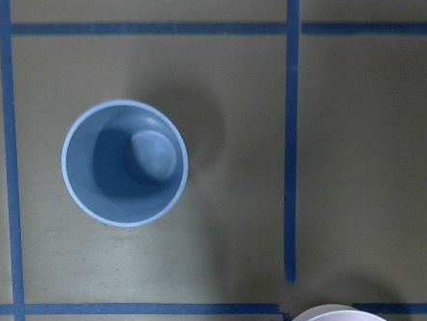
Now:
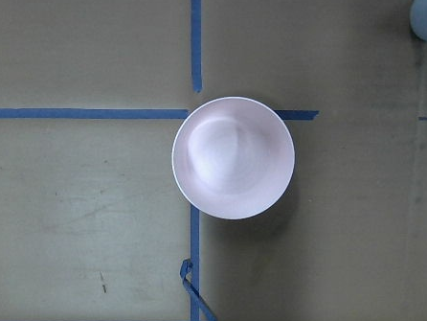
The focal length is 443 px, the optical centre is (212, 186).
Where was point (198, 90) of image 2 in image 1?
[292, 282]
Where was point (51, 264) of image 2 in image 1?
out of view
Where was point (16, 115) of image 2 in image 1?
[77, 311]
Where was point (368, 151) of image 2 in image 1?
out of view
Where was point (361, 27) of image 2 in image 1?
out of view
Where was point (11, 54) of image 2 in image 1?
[73, 243]
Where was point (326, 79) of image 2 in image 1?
out of view
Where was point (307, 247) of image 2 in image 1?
out of view
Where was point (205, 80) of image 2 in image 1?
[300, 271]
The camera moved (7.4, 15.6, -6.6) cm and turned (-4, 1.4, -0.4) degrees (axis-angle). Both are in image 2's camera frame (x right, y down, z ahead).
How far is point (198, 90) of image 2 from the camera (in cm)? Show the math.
Match in image 1: (292, 282)
Lens distortion: small
Without the rotation = (292, 282) rotated by (4, -1.4, 0.4) degrees = (279, 250)
Shift in y = 250 - 90 = 160 px
Pixels from centre = 250 - 186 = 64 px
Depth = (focal length · move down - pixels from centre · move ahead) / shift = (443 · 15.6 - 64 · (-6.6)) / 160 = (6910.8 - (-422.4)) / 160 = 7333.2 / 160 = 45.8 cm
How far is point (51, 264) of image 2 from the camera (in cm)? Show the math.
Match in image 1: out of view, so can't triangulate
Depth ≈ 48.9 cm
